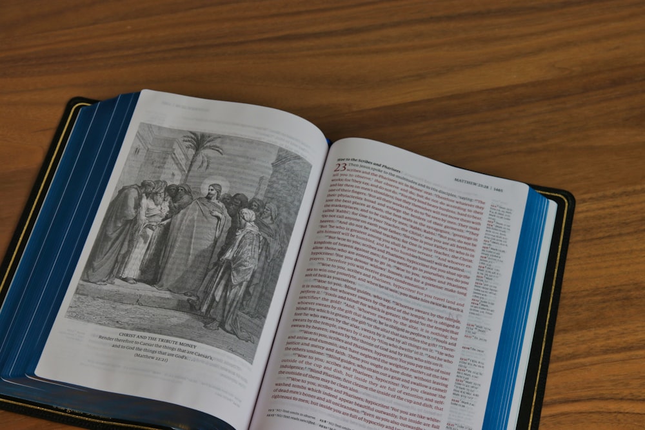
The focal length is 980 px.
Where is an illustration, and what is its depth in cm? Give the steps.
Pixel: (193, 238)
Edge pixels: (122, 327), (269, 143)
Size in pixels = √((269 - 122)² + (327 - 143)²) = 236 px
Real size ≈ 16.5 cm
Depth = focal length · real size / size in pixels = 980 · 16.5 / 236 = 68.5 cm
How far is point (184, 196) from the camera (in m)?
0.70
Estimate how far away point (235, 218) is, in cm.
69.2
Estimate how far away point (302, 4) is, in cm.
81.0
